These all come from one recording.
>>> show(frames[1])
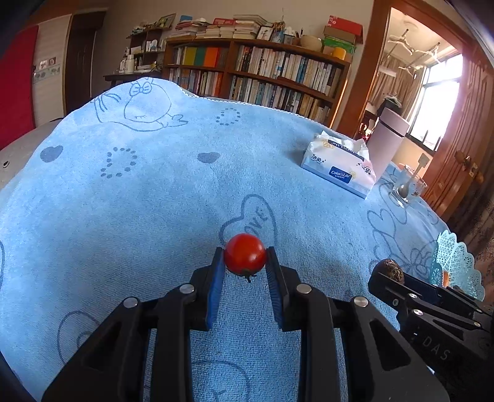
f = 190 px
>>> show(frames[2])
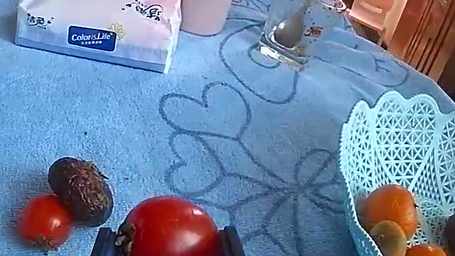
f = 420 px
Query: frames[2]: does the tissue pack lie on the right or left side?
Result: left
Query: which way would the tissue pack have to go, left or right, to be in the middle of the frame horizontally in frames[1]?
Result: left
